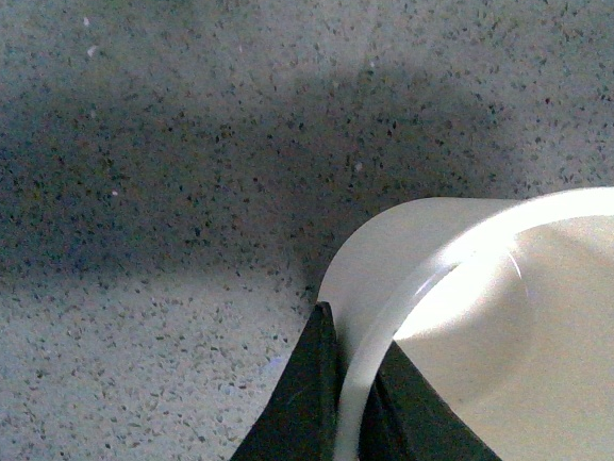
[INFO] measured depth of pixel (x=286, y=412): 6.6 cm.
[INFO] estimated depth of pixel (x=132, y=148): 16.0 cm.
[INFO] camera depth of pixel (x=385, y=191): 16.2 cm.
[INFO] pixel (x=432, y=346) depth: 16.3 cm.
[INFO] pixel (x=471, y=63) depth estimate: 16.2 cm.
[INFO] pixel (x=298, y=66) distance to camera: 16.0 cm.
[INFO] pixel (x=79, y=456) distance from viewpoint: 16.0 cm.
